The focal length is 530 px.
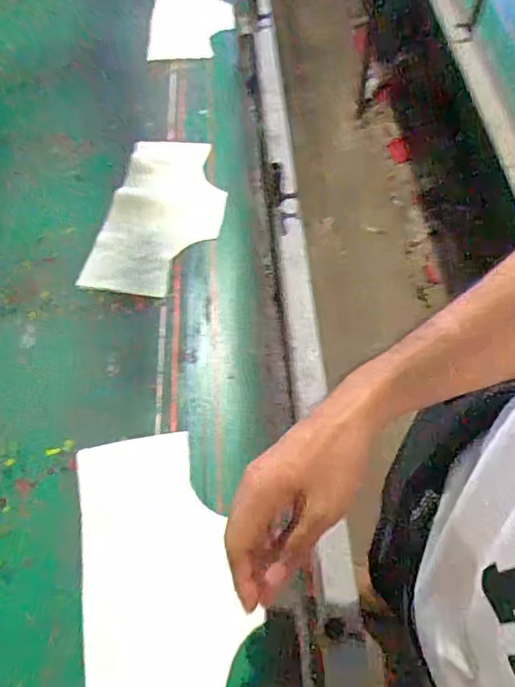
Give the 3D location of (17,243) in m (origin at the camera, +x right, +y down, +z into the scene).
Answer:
(-0.307, -0.127, 0.683)

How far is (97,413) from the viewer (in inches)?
22.27

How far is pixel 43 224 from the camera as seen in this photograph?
27.54 inches

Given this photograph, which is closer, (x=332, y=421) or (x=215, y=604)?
(x=332, y=421)

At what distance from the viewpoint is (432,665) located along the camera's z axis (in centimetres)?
38.8

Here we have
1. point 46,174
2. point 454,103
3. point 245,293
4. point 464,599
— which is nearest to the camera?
point 464,599

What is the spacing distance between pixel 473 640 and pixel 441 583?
39 millimetres

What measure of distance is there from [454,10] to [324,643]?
3.818 ft

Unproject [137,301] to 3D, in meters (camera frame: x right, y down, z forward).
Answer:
(-0.145, -0.051, 0.646)

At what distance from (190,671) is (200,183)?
583 mm

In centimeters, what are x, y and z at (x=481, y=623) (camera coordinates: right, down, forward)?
(14.1, 17.5, 33.6)

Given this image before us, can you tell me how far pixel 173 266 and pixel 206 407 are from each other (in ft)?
0.66

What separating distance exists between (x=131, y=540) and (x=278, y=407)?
197 millimetres

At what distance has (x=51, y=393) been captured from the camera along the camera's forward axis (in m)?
0.58

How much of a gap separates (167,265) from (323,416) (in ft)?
1.25

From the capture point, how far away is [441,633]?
37.7 cm

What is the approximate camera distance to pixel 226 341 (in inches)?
24.37

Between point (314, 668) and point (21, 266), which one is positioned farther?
point (21, 266)

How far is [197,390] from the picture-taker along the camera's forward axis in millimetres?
578

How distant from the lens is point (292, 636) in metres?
0.46

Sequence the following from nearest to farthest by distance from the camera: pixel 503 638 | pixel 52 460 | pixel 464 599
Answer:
1. pixel 503 638
2. pixel 464 599
3. pixel 52 460

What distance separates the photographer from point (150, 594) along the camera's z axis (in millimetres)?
466
